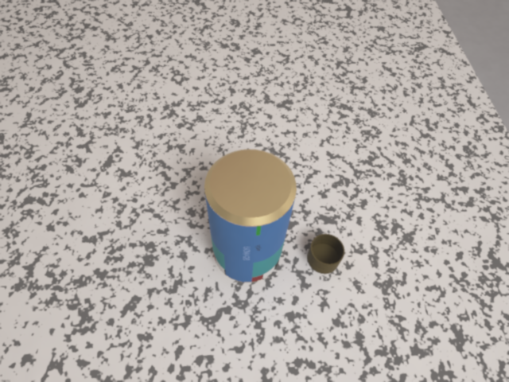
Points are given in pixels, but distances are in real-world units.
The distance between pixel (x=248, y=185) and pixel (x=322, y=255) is 14 cm.
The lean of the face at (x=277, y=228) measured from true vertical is 0 deg.
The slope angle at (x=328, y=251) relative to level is 1 deg.
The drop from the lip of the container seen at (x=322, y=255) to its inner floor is 2 cm.
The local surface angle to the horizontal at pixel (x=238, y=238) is 90 deg.
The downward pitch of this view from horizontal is 57 deg.
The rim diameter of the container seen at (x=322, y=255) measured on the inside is 3 cm.
